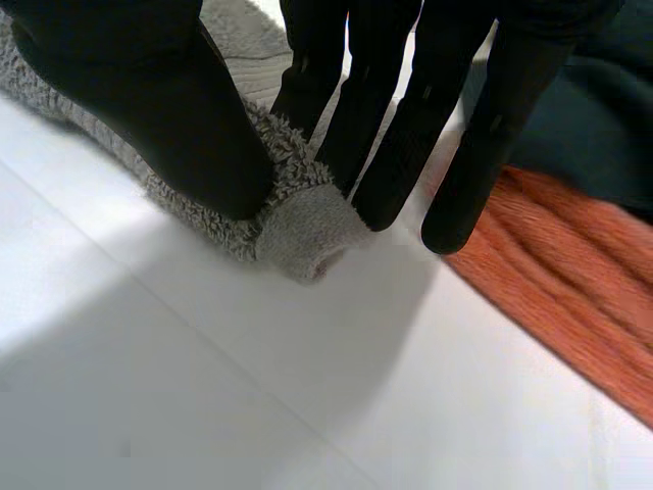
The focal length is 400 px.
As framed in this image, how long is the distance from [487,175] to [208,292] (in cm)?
8.8

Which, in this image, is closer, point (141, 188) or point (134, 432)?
point (134, 432)

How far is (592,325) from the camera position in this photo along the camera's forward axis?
16.4cm

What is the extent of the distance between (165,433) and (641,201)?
179 mm

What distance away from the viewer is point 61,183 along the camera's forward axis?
12.0 centimetres

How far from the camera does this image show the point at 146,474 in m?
0.083

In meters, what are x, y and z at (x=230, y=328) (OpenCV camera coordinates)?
(-0.026, 0.024, 0.113)

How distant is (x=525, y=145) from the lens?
15.3 cm

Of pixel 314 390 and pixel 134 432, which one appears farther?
pixel 314 390

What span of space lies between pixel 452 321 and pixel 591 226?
67mm

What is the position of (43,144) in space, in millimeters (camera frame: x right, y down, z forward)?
(-89, -31, 126)

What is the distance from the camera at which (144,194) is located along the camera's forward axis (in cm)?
12.8

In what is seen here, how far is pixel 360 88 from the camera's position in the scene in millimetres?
129

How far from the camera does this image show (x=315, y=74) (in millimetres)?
131

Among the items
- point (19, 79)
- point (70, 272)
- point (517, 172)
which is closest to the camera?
point (70, 272)

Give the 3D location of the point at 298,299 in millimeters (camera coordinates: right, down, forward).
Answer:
(-8, 19, 131)

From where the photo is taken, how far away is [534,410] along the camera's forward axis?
0.145 m

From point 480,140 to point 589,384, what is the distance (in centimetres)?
12.4

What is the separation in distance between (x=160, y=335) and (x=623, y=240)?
0.556 feet

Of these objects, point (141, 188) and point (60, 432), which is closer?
point (60, 432)

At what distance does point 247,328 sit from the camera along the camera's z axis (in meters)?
0.116

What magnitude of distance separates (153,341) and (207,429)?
0.084 feet

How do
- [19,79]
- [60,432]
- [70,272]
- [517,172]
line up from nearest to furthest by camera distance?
[60,432] < [70,272] < [19,79] < [517,172]
